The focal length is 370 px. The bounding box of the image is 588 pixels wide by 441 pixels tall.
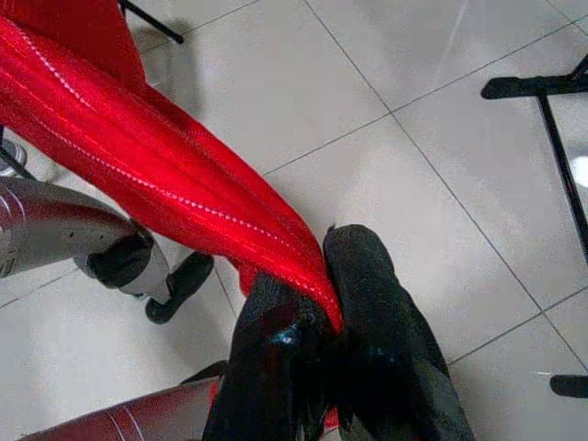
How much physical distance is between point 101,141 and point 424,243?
80.4 cm

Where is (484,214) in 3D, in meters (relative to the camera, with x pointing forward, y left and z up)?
(0.803, -0.429, 0.005)

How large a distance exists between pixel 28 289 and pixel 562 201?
1230 mm

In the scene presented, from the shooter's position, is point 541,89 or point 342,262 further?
point 541,89

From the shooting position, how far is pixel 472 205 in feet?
2.67

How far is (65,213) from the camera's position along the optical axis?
15.76 inches

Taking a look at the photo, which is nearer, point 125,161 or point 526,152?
point 125,161

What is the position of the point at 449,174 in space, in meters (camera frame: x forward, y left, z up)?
(0.846, -0.370, 0.098)

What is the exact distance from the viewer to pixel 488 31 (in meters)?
0.97

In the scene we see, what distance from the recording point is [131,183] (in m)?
0.07

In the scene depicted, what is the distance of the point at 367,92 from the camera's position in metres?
0.95

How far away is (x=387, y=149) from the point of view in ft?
2.91

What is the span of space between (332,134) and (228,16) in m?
0.52

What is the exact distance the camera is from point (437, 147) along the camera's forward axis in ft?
2.86

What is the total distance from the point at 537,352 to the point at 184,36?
1189 millimetres

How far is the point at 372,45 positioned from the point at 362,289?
106.6cm

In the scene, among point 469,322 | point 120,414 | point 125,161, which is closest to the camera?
point 125,161

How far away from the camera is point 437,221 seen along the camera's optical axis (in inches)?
31.95

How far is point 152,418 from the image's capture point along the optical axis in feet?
0.93

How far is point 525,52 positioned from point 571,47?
4.32 inches

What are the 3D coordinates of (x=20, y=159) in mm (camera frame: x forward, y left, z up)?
(1015, 737, 157)

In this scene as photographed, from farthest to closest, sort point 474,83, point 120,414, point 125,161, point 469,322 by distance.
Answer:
point 474,83 > point 469,322 > point 120,414 > point 125,161

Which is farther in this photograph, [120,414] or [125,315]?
[125,315]
